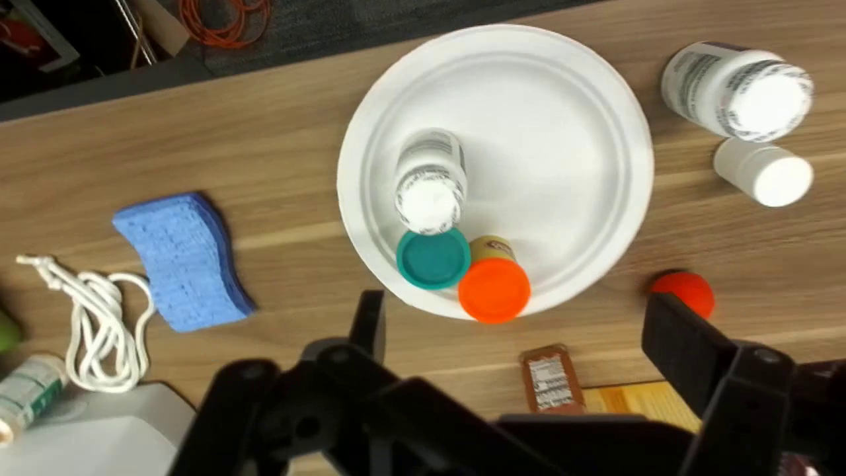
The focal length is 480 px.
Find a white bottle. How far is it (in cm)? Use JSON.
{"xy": [732, 88], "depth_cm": 24.7}
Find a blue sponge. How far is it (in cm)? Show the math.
Pixel: (172, 225)
Endpoints: (158, 199), (208, 326)
Size in the image = sqrt((208 - 158)**2 + (326 - 199)**2) = 136 px
Actual size ~ 11.1 cm
Distance = focal length * actual size / size in the image = 480 * 11.1 / 136 = 39.2 cm
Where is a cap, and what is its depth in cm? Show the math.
Pixel: (433, 255)
Endpoints: (396, 262), (469, 256)
Size in the image = sqrt((469 - 396)**2 + (262 - 256)**2) = 73 px
Actual size ~ 4.9 cm
Distance = focal length * actual size / size in the image = 480 * 4.9 / 73 = 32.2 cm
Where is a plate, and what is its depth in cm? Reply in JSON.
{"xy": [503, 83], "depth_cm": 31.9}
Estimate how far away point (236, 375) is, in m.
0.105
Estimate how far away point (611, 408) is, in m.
0.424
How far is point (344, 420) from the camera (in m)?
0.116
